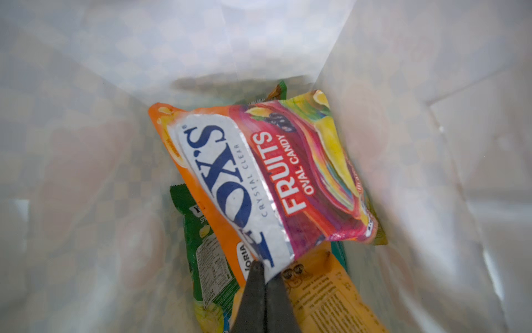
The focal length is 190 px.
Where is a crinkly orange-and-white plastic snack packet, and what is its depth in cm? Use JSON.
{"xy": [266, 169], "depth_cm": 9.6}
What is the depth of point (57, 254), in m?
0.086
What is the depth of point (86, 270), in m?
0.097
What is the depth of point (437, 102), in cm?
6.6
